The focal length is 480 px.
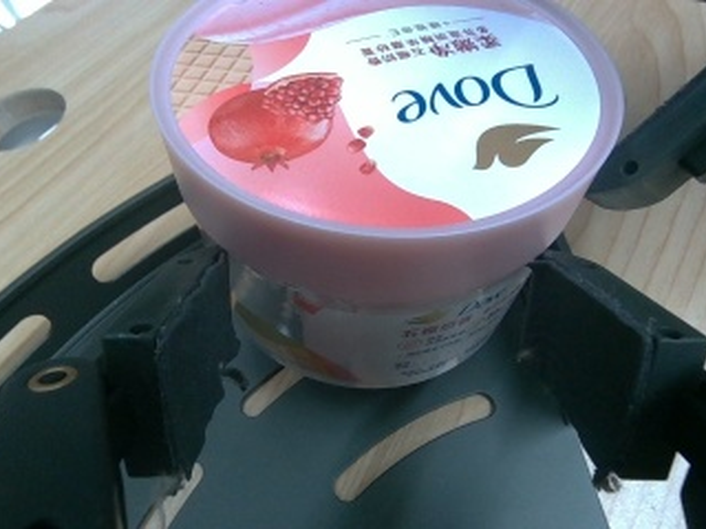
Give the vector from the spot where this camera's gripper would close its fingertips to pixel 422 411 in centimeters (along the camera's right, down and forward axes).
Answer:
(1.7, 4.0, 4.2)

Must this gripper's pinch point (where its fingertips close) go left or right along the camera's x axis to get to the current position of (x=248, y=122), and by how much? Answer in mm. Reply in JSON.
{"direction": "left", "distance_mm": 23}

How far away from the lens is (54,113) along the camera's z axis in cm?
25.8

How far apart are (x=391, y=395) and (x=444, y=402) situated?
1.7 cm

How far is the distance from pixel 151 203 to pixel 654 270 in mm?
185

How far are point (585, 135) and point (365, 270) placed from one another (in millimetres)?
44

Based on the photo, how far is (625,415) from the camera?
6.8 centimetres

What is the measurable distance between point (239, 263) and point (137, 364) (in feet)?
0.091

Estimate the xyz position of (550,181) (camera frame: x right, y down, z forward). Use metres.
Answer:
(0.030, -0.013, 0.074)

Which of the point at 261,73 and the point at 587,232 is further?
the point at 587,232

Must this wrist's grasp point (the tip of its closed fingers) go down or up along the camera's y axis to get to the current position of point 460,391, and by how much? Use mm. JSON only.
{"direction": "down", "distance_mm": 34}

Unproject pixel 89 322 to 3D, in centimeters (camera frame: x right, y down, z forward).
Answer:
(-9.7, 2.1, 17.2)

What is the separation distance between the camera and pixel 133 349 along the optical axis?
0.215ft

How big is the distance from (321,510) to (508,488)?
0.056m

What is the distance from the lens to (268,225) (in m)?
0.072

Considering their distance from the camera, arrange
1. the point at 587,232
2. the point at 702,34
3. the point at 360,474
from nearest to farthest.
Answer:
the point at 360,474 → the point at 587,232 → the point at 702,34

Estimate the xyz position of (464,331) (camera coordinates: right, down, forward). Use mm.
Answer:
(23, 14, 99)

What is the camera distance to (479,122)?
0.081m

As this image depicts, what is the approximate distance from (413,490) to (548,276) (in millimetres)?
90

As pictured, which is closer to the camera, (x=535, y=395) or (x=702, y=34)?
(x=535, y=395)

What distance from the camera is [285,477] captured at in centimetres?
14.7

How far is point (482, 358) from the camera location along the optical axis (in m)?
0.164

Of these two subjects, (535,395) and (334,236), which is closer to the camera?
(334,236)

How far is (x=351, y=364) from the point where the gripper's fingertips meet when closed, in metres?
0.018

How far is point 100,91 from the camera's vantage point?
259mm

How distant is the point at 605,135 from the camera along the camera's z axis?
81 millimetres

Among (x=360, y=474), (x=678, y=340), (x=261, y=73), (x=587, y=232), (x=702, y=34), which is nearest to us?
(x=678, y=340)
